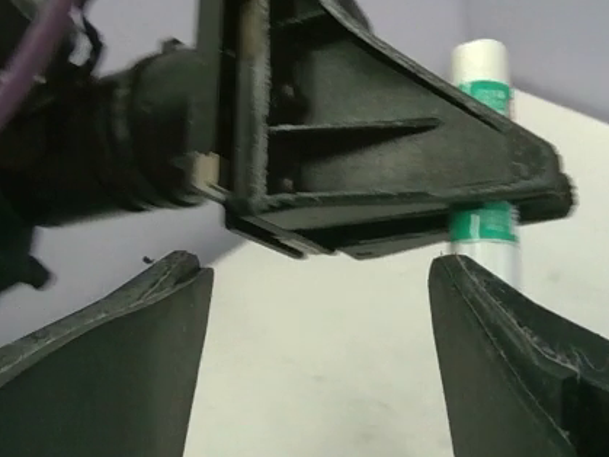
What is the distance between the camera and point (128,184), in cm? 22.9
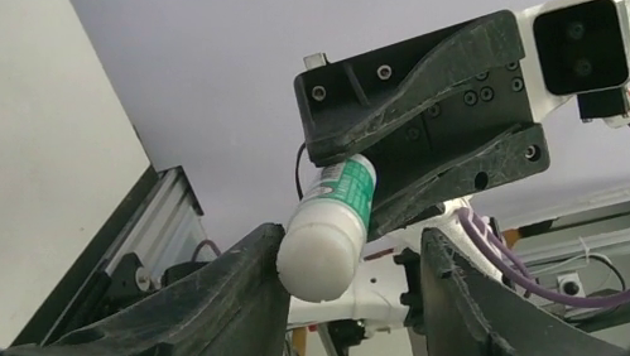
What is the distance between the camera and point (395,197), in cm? 18.6
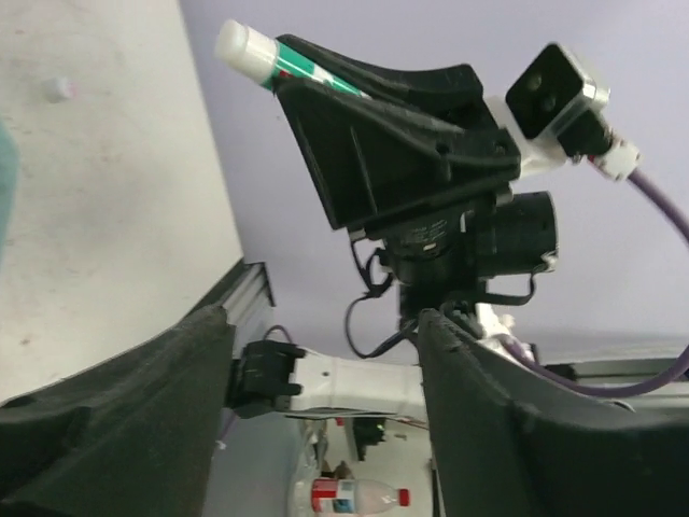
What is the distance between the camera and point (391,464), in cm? 157.7
